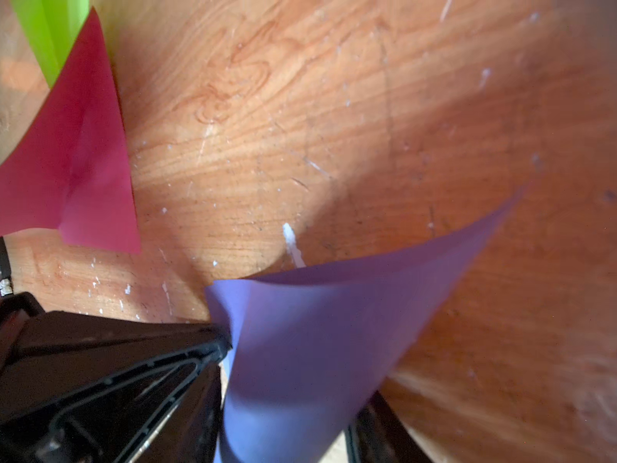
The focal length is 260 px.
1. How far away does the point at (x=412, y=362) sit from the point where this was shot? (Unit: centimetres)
8.8 cm
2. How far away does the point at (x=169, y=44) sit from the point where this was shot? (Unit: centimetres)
12.2 cm
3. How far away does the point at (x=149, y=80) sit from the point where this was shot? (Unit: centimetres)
13.4 cm
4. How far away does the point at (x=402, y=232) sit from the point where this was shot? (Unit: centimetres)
8.3 cm
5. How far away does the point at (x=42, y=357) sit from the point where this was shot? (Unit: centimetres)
9.2 cm
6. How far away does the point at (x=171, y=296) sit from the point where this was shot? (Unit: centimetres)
15.3 cm
